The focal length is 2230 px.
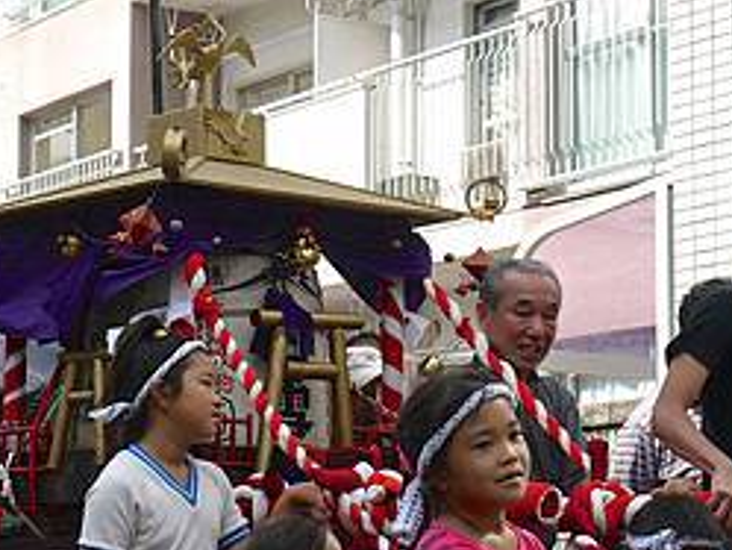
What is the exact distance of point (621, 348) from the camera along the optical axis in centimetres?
1355

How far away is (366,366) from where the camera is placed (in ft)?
24.3

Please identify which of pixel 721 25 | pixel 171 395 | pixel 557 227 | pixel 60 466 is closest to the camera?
pixel 171 395

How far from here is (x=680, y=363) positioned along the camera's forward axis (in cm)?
553

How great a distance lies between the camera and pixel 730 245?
1104cm

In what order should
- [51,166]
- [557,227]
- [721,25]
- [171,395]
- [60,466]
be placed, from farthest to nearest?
[51,166]
[557,227]
[721,25]
[60,466]
[171,395]

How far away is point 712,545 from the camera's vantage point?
5313mm

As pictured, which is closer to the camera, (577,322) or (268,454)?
(268,454)

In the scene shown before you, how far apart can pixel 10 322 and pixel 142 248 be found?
61cm

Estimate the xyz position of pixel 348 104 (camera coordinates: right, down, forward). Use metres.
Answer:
(-0.14, -1.32, 17.44)

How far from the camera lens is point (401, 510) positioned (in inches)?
214

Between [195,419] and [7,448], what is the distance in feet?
5.33

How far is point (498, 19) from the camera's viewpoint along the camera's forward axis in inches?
723

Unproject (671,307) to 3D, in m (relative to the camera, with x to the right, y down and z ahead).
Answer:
(1.56, 0.17, 11.52)

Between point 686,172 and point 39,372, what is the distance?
15.7ft

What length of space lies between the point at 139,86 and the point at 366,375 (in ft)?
46.8

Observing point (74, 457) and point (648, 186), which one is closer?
point (74, 457)

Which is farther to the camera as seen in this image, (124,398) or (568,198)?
(568,198)

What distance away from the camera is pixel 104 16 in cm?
2177

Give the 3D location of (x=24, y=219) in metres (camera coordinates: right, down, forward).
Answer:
(-1.13, -0.19, 7.37)

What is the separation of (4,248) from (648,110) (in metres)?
7.47

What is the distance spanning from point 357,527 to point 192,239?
1570 millimetres

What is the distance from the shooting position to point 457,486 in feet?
15.8
